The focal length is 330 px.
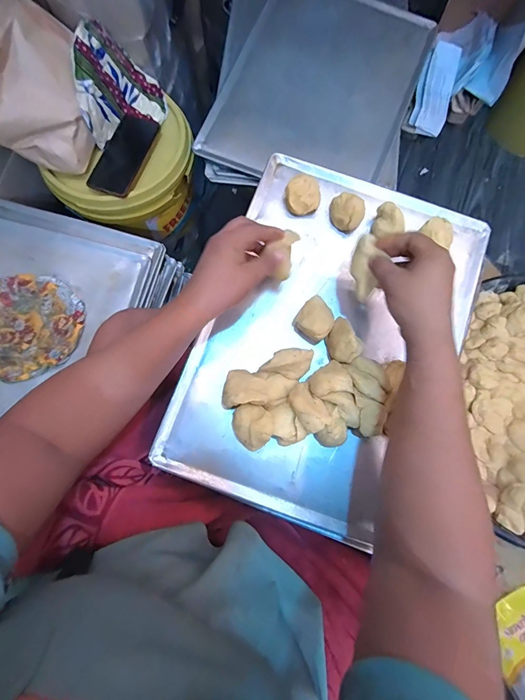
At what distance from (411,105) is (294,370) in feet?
3.098

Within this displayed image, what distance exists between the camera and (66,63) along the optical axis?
0.511 m

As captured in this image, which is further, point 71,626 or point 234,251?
point 234,251

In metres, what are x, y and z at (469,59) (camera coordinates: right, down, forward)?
(0.559, -0.783, 0.883)

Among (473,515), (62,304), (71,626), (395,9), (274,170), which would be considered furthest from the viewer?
(395,9)

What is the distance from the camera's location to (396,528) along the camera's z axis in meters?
0.297

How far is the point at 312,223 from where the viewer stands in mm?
459

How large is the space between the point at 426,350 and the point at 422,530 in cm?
15.7

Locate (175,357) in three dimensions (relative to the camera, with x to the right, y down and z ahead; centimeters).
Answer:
(-9.6, 0.8, 36.1)

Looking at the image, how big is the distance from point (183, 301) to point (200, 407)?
136 millimetres

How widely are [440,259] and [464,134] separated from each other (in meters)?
0.949

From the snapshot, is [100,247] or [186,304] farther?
[100,247]

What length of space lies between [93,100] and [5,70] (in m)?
0.115

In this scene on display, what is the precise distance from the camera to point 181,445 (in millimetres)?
393

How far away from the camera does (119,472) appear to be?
40.1cm

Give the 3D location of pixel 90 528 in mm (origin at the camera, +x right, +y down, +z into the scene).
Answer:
(-190, 198, 363)

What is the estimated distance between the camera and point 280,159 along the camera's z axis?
46.6 centimetres

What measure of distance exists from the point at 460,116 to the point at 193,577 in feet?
4.085

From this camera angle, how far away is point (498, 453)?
0.640 meters

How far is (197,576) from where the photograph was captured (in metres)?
0.324

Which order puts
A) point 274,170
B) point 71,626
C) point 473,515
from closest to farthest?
1. point 71,626
2. point 473,515
3. point 274,170

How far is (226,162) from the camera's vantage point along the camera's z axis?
57.9cm

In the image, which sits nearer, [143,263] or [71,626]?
[71,626]
